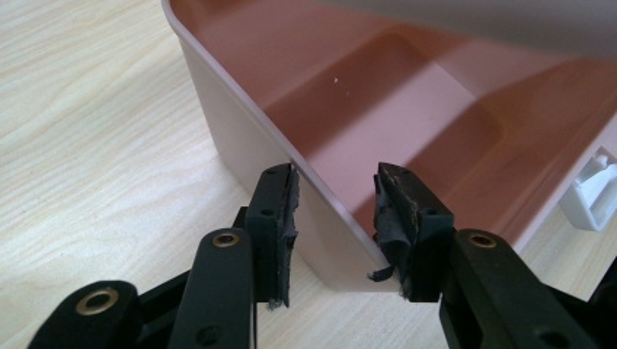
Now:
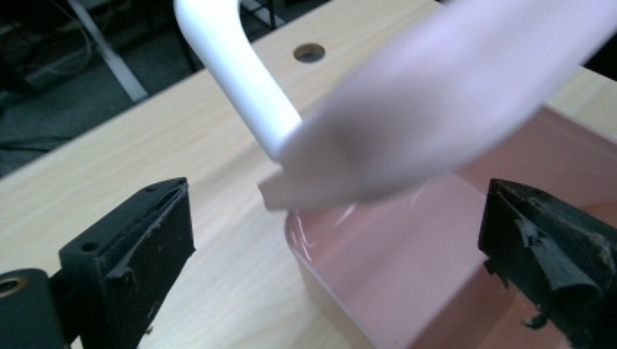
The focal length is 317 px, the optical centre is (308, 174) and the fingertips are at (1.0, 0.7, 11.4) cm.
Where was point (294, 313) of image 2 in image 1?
[202, 182]
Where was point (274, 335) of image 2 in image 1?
[172, 205]
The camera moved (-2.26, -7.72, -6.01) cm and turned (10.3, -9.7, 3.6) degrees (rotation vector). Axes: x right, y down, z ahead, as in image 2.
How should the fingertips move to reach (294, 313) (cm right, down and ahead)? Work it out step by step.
In image 1: (202, 182)
Lens distortion: small
Without the rotation = (202, 182) rotated by (-10.3, 9.7, -3.6) degrees = (260, 243)
Parallax in y = 243 - 313 = -70 px
Pixels from centre = 243 - 174 = 69 px
Depth = (focal length · move down - pixels from centre · move ahead) / parallax = (317 · (-7.72) - 69 · (-6.01)) / (-70) = (-2447.24 - (-414.69)) / (-70) = -2032.55 / (-70) = 29.0 cm
Right of the camera = (x - centre x) · depth / focal length = (294 - 308) · 29.0 / 317 = -1.3 cm
Down from the camera = (y - centre y) · depth / focal length = (313 - 174) · 29.0 / 317 = 12.7 cm
Offset = (right, down, depth) - fingertips = (-1.3, 12.7, 29.0) - (1.0, 0.7, 11.4) = (-2.3, 12.0, 17.6) cm
Between the fingers? no
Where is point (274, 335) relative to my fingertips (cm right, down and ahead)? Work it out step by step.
In image 1: (172, 205)
Lens distortion: small
Without the rotation = (172, 205) rotated by (-10.3, 9.7, -3.6) degrees = (232, 268)
Parallax in y = 268 - 335 = -67 px
Pixels from centre = 268 - 174 = 94 px
Depth = (focal length · move down - pixels from centre · move ahead) / parallax = (317 · (-7.72) - 94 · (-6.01)) / (-67) = (-2447.24 - (-564.94)) / (-67) = -1882.3 / (-67) = 28.1 cm
Right of the camera = (x - centre x) · depth / focal length = (274 - 308) · 28.1 / 317 = -3.0 cm
Down from the camera = (y - centre y) · depth / focal length = (335 - 174) · 28.1 / 317 = 14.3 cm
Offset = (right, down, depth) - fingertips = (-3.0, 14.3, 28.1) - (1.0, 0.7, 11.4) = (-4.0, 13.6, 16.7) cm
Between the fingers? no
